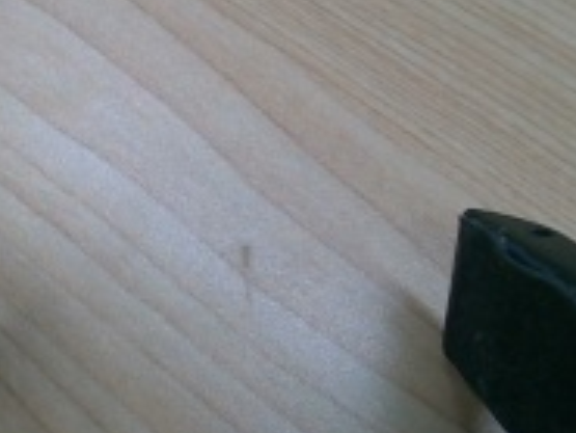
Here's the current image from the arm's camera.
depth check: point column 481, row 350 vs point column 35, row 101, which is farther
A) point column 35, row 101
B) point column 481, row 350
=> A) point column 35, row 101
What is the distance between the camera and point column 322, row 322?
A) 3 centimetres
B) 1 centimetre
C) 11 centimetres
D) 6 centimetres
=> C) 11 centimetres
Quick one: depth of point column 10, row 313?
A) 7 centimetres
B) 10 centimetres
=> B) 10 centimetres
I'm trying to tell which is farther from the camera, point column 175, row 101 or point column 157, row 400.
A) point column 175, row 101
B) point column 157, row 400
=> A) point column 175, row 101
Please tell me the depth of point column 259, row 244 as seen from the camera.
A) 11 centimetres
B) 8 centimetres
=> A) 11 centimetres
Please determine how far apart point column 259, row 244 and point column 35, row 101 are.
=> 5 centimetres
